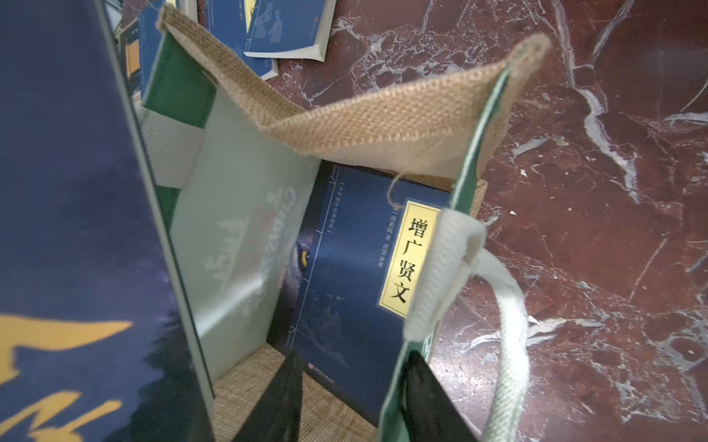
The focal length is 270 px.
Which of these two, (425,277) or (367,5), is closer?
(425,277)

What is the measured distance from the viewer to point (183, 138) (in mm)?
154

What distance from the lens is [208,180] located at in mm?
177

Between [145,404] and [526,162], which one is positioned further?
[526,162]

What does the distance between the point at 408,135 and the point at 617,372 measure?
0.308 m

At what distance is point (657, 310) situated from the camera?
243 mm

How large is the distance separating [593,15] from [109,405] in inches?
17.20

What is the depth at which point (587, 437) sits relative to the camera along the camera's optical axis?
0.256 m

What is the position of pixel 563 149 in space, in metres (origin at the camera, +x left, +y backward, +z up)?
(-0.211, -0.271, 0.068)

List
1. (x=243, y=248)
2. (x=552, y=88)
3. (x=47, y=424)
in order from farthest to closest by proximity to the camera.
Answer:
1. (x=552, y=88)
2. (x=243, y=248)
3. (x=47, y=424)

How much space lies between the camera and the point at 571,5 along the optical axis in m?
0.273

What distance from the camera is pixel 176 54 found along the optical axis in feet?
0.442

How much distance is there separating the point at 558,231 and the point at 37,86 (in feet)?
1.146

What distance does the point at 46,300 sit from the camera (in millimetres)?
65

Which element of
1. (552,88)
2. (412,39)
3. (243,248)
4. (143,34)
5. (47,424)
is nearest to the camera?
(47,424)

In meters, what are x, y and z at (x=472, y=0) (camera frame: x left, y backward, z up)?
(-0.138, -0.306, 0.240)

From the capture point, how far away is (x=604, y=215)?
0.258 metres

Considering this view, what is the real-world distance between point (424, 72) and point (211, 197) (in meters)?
0.277

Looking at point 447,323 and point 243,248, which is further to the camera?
point 447,323

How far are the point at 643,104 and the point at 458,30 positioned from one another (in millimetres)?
192

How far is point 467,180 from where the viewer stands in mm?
85

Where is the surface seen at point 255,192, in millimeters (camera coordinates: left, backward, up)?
(80, -217, 22)

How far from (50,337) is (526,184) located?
1.113 ft
